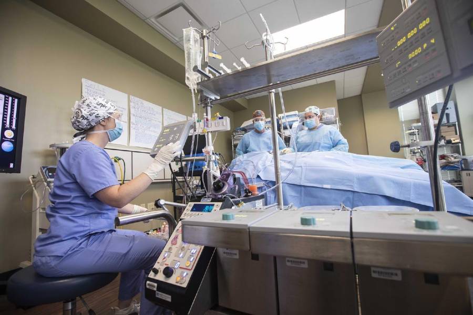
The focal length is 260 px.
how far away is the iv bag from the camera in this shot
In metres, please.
1.50 metres
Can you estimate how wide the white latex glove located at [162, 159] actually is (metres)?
0.08 metres
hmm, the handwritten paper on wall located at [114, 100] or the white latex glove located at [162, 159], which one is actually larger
the handwritten paper on wall
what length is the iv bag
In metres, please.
0.35 metres
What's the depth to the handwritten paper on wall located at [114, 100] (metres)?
2.86 metres
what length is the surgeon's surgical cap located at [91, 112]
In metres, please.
0.24 metres
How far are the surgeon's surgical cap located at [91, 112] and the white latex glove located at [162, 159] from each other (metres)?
0.42 metres
